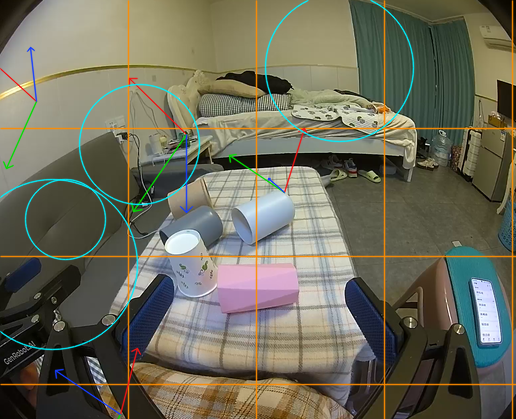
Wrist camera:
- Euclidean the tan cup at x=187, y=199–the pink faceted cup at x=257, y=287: 27 centimeters
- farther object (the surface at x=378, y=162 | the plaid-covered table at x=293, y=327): the surface at x=378, y=162
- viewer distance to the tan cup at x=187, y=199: 41 centimeters
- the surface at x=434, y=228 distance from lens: 99 centimeters
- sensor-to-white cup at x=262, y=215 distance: 34 centimeters
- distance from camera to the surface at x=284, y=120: 151 centimeters
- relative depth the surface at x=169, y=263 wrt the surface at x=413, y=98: -191 centimeters
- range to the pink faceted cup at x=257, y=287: 22 centimeters
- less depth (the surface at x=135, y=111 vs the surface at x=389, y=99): the surface at x=135, y=111
